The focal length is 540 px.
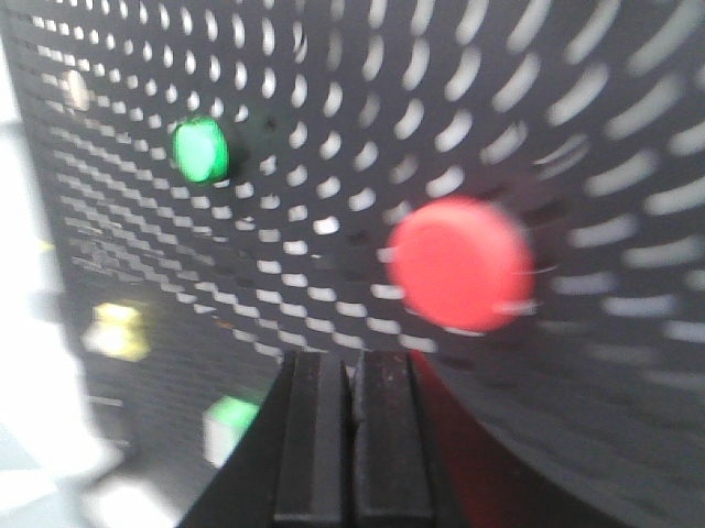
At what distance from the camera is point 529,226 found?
0.176 metres

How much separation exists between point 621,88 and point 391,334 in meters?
0.124

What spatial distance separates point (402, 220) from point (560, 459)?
103mm

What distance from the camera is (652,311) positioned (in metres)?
0.162

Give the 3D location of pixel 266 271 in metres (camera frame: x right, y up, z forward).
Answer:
(-0.041, -0.011, 0.262)

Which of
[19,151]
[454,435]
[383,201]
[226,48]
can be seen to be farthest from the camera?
[19,151]

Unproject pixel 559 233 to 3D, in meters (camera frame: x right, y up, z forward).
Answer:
(0.065, 0.004, 0.171)

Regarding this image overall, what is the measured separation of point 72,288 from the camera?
0.398 m

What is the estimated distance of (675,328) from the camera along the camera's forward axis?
0.526ft

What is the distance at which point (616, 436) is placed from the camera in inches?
7.17

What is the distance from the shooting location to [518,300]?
0.185 m

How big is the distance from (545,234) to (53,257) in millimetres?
360

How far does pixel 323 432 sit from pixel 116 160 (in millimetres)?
278

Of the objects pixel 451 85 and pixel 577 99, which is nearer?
pixel 577 99

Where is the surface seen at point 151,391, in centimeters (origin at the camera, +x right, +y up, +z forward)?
(-13.5, -9.7, 37.1)

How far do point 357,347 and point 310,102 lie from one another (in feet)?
0.347

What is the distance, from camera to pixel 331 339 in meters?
0.248

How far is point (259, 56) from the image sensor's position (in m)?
0.225

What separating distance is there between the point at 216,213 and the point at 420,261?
0.129 meters

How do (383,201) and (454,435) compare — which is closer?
(454,435)

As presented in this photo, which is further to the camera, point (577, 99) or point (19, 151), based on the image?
point (19, 151)

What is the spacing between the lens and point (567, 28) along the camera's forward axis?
15.2 cm

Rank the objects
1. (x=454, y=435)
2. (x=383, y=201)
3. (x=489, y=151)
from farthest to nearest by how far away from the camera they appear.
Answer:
(x=383, y=201), (x=489, y=151), (x=454, y=435)
